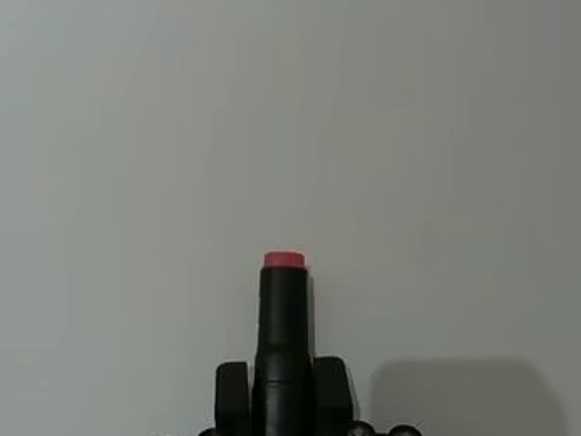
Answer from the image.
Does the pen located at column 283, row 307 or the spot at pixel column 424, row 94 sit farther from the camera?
That would be the spot at pixel column 424, row 94.
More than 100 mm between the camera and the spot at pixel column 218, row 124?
Yes
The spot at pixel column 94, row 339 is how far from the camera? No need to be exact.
Roughly 191 mm from the viewpoint.
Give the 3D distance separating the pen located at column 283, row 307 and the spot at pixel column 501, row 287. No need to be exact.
roughly 68 mm
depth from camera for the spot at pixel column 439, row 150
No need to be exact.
Around 214 mm.
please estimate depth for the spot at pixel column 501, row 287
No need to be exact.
The depth is 196 mm.
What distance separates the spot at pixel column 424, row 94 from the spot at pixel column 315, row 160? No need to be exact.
About 44 mm, straight-line.
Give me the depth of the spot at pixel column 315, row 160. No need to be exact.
Estimated at 212 mm.
